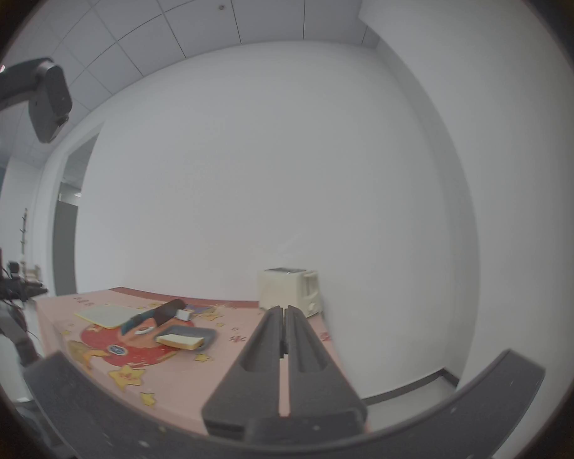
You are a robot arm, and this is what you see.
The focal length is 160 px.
the spot at pixel (255,196) depth estimate: 77.9 cm
the spot at pixel (374,335) camera range: 69.5 cm
the spot at pixel (321,242) depth from viewpoint: 78.1 cm
the spot at pixel (220,111) distance from lens: 76.8 cm
depth of the spot at pixel (230,254): 72.6 cm
